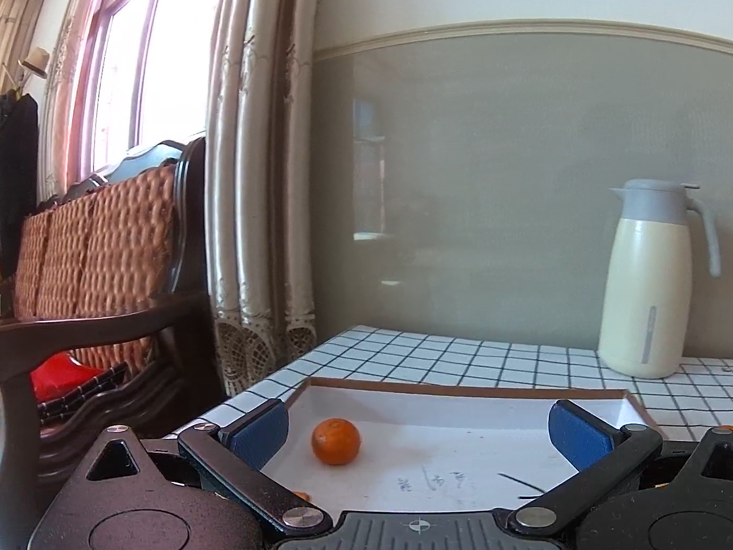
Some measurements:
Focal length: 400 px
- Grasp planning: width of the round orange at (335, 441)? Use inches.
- I'd estimate 1.7 inches.
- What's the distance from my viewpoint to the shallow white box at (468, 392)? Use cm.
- About 37.7 centimeters.
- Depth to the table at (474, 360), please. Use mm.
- Depth: 573 millimeters.
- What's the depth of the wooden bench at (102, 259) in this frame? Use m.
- About 0.783 meters from the camera.
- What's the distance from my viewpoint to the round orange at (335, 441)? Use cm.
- Estimated at 30.9 centimeters.
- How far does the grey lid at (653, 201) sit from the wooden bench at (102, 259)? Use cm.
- Close to 118.2 centimeters.
